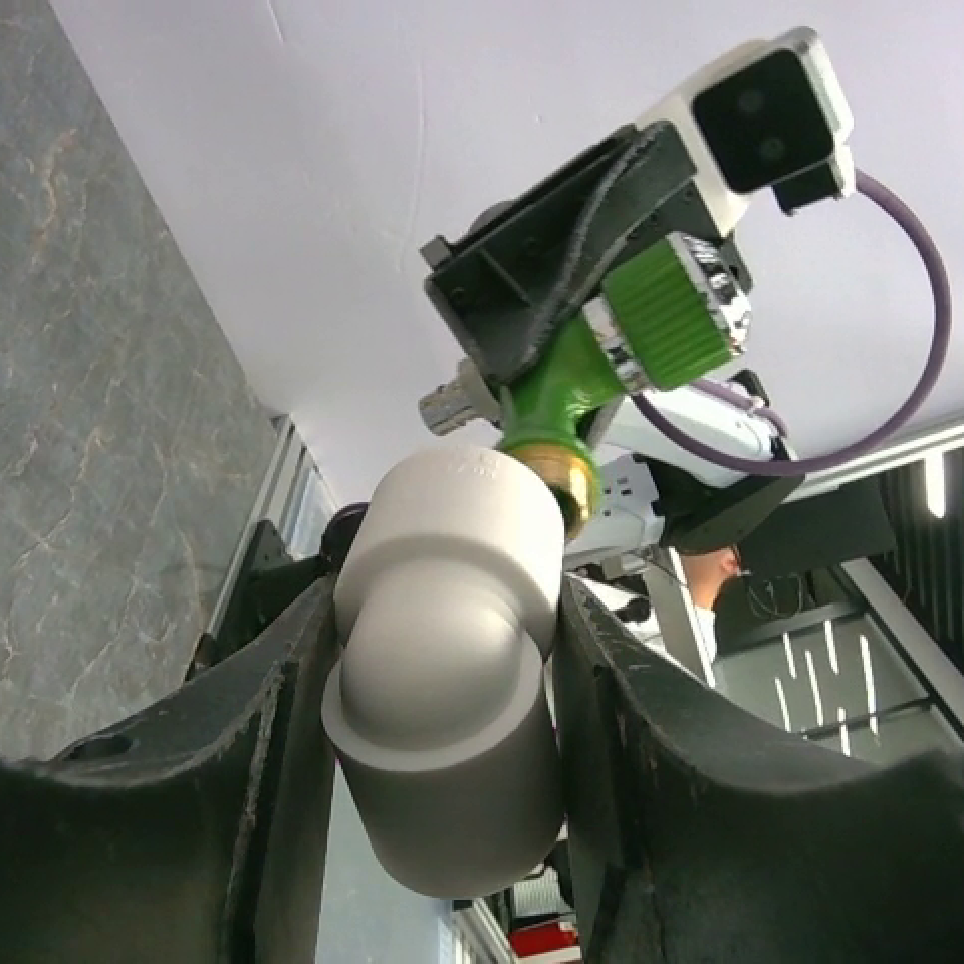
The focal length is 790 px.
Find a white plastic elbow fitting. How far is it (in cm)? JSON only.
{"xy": [436, 713], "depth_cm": 10.6}
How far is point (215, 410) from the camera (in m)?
0.715
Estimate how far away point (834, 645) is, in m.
4.590
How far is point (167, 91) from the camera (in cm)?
72.6
